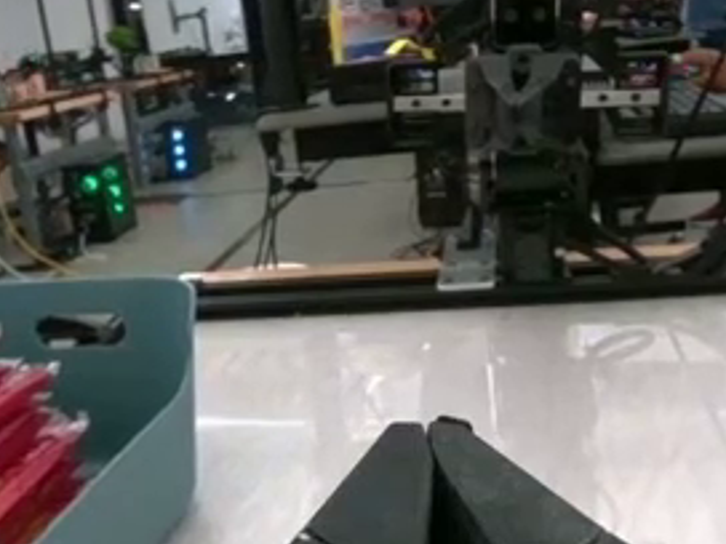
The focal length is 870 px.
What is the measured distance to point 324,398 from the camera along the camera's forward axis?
60.1 centimetres

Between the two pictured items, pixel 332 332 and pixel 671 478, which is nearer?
pixel 671 478

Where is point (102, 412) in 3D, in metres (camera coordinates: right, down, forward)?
(-0.155, 0.084, 0.509)

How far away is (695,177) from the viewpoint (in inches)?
41.58

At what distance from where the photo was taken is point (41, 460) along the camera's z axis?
410 millimetres

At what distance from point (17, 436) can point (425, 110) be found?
0.754 metres

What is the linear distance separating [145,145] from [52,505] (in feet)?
16.996

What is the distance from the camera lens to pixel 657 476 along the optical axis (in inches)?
18.08

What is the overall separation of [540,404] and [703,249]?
27.0cm

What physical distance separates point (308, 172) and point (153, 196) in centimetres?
448.6

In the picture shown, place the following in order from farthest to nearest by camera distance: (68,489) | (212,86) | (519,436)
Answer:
(212,86) > (519,436) > (68,489)

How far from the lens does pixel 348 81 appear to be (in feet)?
3.859

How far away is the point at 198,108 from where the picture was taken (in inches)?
215.70

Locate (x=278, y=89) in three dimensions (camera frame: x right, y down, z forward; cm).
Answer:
(-11.5, -24.8, 119.3)

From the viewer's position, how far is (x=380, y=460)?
0.092m

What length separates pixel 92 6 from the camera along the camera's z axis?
17.234 ft

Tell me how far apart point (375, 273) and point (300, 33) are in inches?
19.01

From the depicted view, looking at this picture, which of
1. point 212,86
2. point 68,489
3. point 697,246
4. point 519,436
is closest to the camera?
point 68,489

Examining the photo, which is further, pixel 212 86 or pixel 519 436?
pixel 212 86

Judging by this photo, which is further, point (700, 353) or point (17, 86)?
point (17, 86)

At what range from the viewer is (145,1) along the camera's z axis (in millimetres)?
5211

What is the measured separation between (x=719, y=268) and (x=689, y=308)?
0.059m

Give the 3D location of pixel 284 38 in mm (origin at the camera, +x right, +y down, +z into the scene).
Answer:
(-105, -310, 1172)
